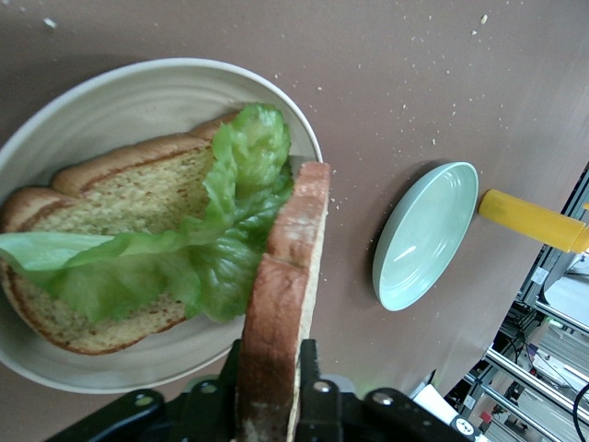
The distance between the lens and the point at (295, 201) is 0.15 meters.
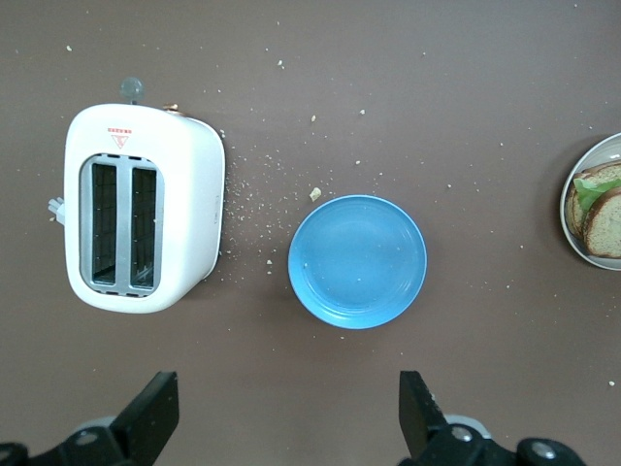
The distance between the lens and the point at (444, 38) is 0.51 meters.
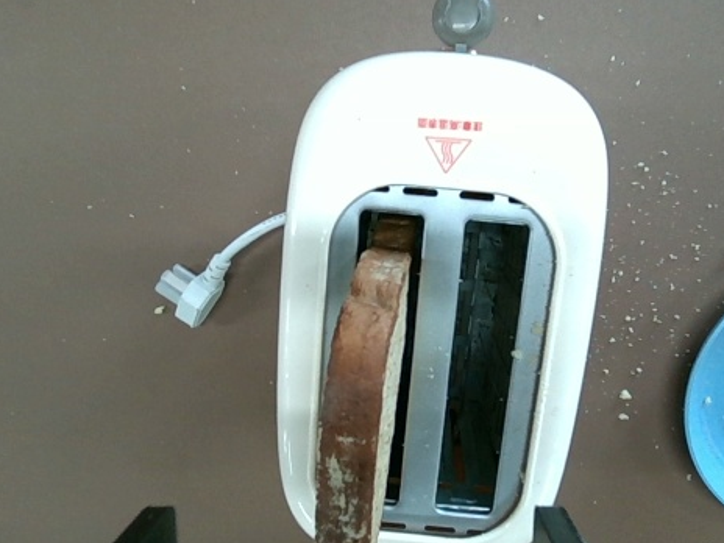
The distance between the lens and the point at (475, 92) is 0.22 meters.
